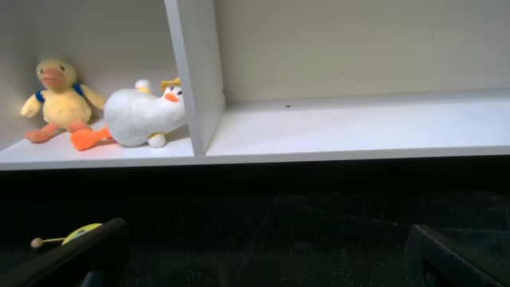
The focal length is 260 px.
Q1. If the white plush duck at pixel (144, 115) were pushed directly away from the centre of the photo, which way would it move in the image, left or right?
A1. left

Q2. After a quarter turn counterclockwise, is the yellow plush duck at pixel (60, 100) above or below the white plush duck at pixel (144, 115)?
A2. below

